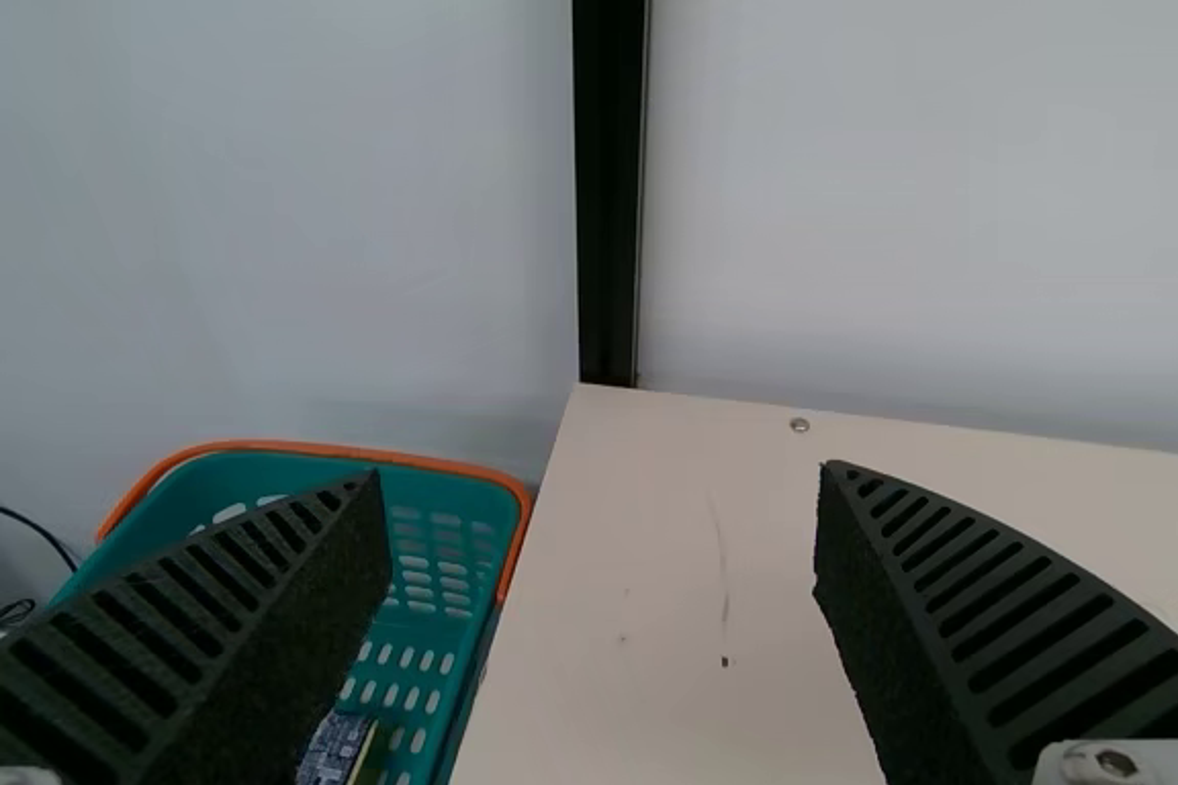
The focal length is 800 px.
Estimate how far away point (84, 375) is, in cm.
73.8
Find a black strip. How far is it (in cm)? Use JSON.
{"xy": [594, 90], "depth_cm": 45.4}
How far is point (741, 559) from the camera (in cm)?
48.6
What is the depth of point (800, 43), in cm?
45.3
